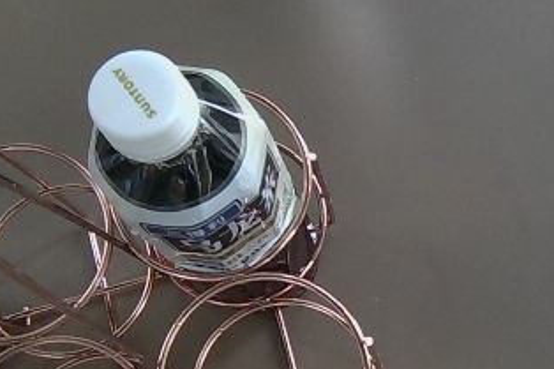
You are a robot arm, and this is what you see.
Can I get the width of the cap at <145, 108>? approximately 0.034 m
